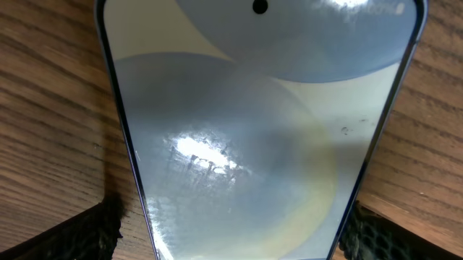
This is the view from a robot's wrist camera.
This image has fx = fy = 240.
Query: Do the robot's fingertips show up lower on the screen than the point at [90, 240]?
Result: no
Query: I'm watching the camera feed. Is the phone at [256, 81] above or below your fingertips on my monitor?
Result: above
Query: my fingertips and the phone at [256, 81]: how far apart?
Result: 0.057 meters
